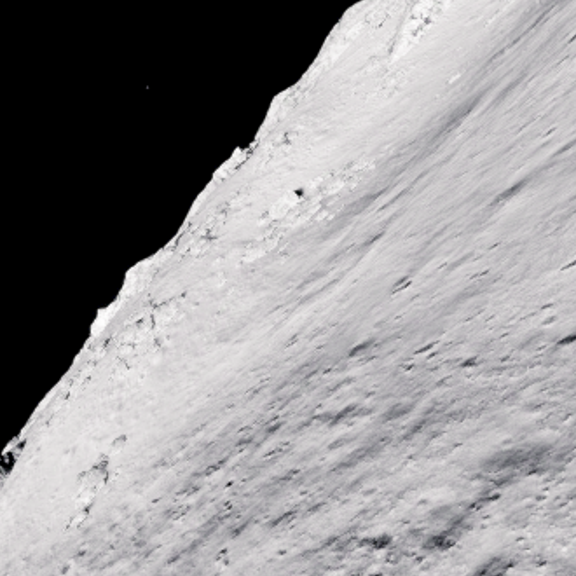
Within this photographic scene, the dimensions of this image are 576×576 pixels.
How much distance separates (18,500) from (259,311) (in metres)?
24.1

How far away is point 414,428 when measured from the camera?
12895 mm

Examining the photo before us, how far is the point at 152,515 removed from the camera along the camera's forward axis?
74.0 feet

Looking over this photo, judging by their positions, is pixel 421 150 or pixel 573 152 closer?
pixel 573 152

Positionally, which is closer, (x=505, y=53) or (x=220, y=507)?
(x=220, y=507)

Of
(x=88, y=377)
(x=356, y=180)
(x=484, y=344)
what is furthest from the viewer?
(x=88, y=377)

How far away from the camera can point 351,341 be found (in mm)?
18942

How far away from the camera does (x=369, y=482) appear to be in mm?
12683

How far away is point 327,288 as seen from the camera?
25.7 metres

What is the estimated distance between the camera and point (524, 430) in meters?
10.6

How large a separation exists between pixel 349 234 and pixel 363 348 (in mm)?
12492

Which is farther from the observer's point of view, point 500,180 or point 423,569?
point 500,180

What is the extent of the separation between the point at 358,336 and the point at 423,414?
19.5 ft

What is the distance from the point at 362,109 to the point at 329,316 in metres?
27.9

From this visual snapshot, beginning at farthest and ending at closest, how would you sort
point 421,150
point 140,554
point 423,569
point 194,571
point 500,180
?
1. point 421,150
2. point 140,554
3. point 500,180
4. point 194,571
5. point 423,569

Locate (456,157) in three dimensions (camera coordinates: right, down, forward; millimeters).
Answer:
(6973, -5669, 24571)

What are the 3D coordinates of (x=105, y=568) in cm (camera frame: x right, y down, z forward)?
(-726, 1077, 2253)

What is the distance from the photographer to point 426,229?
69.0 feet

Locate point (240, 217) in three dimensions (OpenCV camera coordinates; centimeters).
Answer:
(-410, -596, 4545)

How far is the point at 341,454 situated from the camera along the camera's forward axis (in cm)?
1447

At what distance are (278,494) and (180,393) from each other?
1719 cm

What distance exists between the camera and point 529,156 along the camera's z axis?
18.7 metres

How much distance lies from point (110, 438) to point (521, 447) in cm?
2878
